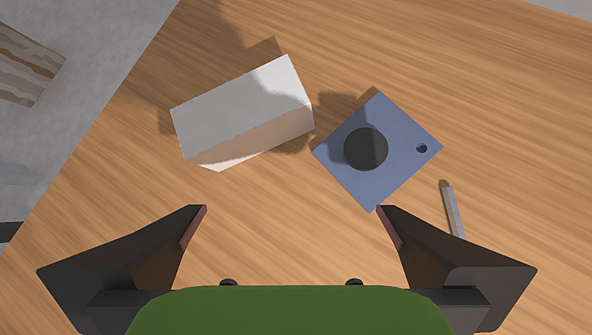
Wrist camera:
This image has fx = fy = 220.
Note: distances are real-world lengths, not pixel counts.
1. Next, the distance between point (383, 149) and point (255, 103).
9.9 cm
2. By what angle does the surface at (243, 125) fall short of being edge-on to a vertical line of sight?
90 degrees
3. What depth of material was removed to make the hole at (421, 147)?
0.6 cm
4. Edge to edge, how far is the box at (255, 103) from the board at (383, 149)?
1.5 cm
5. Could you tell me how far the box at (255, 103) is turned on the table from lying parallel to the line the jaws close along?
23 degrees
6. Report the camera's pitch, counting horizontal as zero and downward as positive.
77 degrees
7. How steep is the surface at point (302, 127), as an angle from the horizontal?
90 degrees
